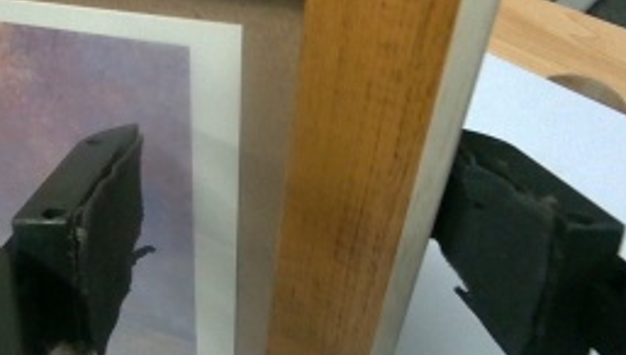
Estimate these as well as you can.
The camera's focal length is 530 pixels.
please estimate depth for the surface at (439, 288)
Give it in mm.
234 millimetres

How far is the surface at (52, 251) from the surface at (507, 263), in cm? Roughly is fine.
6 centimetres

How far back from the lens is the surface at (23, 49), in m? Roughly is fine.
0.08 metres

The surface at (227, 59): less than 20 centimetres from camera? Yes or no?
yes

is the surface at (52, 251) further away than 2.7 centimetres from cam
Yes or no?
yes

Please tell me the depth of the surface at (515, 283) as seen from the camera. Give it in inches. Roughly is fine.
3 inches

